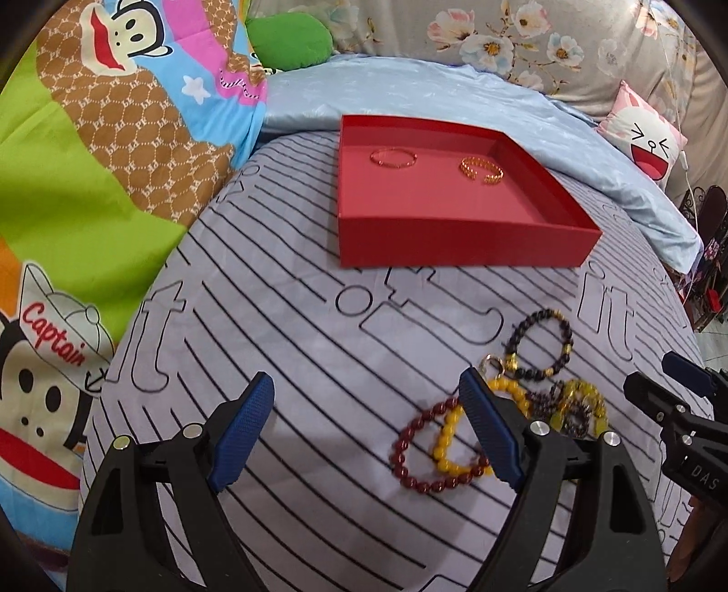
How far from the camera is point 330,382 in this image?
159 mm

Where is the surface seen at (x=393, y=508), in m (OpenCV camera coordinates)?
(0.016, 0.112, 0.116)

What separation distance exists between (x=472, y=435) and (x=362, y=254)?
0.140 m

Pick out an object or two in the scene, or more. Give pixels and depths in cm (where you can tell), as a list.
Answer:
- red tray (458, 241): 19.1 cm
- thin gold bangle (393, 159)
- gold chain cuff (481, 169)
- light blue quilt (410, 91): 47.1 cm
- cartoon monkey blanket (91, 150)

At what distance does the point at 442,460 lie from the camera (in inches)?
5.10

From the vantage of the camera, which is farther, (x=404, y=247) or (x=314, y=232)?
(x=314, y=232)

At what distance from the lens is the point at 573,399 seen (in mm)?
139

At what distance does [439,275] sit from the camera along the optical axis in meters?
0.211

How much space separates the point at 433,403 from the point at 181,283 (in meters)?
0.209

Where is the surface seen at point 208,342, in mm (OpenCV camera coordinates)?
(-106, 32, 168)

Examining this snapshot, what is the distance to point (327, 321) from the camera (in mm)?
184

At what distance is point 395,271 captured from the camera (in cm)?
21.2

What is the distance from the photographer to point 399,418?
14.8cm

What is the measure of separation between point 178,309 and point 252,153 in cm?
32.2

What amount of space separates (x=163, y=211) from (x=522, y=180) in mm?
441

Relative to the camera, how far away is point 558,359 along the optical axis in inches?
6.52

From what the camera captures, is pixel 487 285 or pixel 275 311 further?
pixel 487 285
